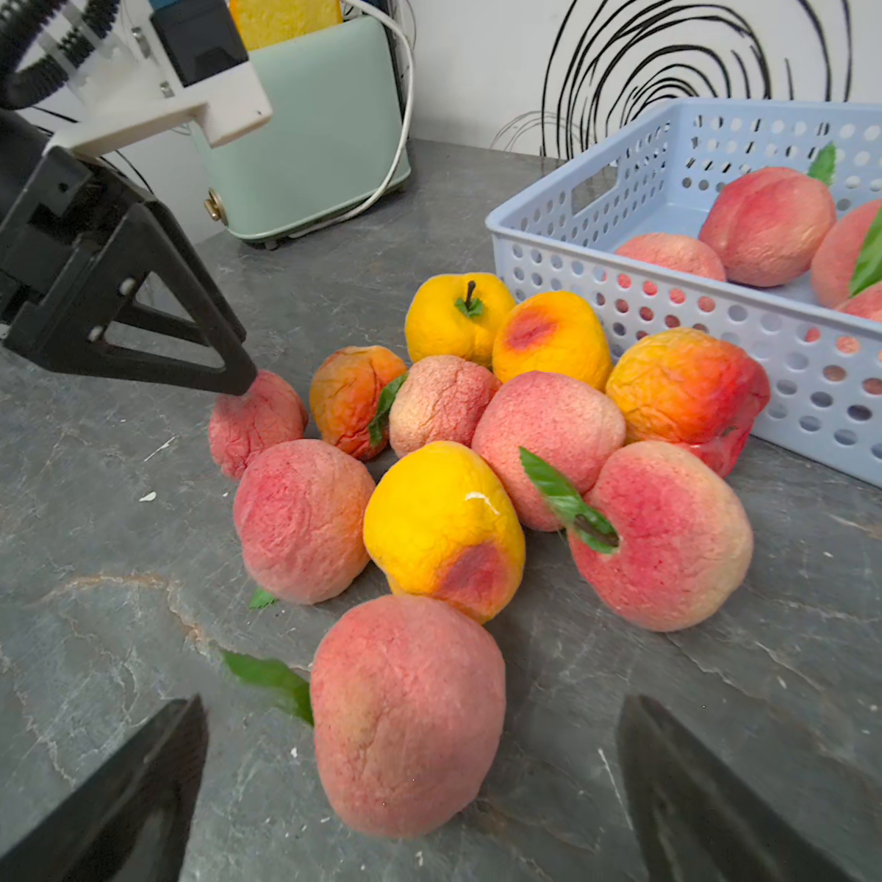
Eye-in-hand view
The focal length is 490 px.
**What's the spacing between the jaw tips and the pale blue perforated basket @ column 865, row 381?**
245 mm

